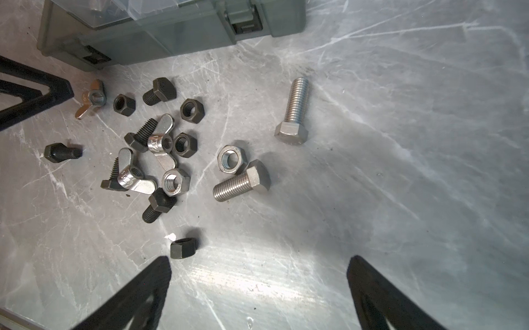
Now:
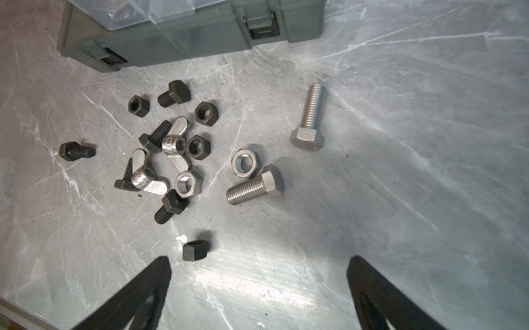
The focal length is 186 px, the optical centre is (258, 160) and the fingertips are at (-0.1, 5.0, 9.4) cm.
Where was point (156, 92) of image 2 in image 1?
[142, 90]
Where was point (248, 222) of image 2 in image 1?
[236, 218]
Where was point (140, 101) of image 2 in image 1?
[126, 100]
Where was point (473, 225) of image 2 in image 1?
[453, 214]
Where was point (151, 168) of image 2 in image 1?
[138, 167]
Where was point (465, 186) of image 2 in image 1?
[445, 176]
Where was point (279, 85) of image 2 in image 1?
[264, 80]
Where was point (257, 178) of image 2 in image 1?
[243, 174]
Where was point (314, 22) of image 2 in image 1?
[296, 16]
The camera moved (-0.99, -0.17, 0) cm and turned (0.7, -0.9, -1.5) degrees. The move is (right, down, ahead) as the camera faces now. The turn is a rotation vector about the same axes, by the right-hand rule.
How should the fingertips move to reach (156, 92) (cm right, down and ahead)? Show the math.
In image 1: (142, 90)
Lens distortion: small
Without the rotation = (142, 90) rotated by (-0.7, 0.9, 1.5) degrees = (148, 90)
Parallax in x = 148 - 156 = -8 px, too small to triangulate
Depth ≈ 22.5 cm
Right of the camera ≈ -12.3 cm
Down from the camera ≈ -7.7 cm
Offset = (right, down, depth) - fingertips = (-12.3, -7.7, 22.5) - (-0.1, 5.0, 9.4) = (-12.2, -12.7, 13.1) cm
Between the fingers? no
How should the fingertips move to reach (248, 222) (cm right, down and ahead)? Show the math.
In image 1: (236, 218)
Lens distortion: small, but non-square pixels can throw off triangulation
Depth ≈ 17.0 cm
Right of the camera ≈ -0.9 cm
Down from the camera ≈ 5.4 cm
Offset = (right, down, depth) - fingertips = (-0.9, 5.4, 17.0) - (-0.1, 5.0, 9.4) = (-0.8, 0.4, 7.6) cm
Between the fingers? no
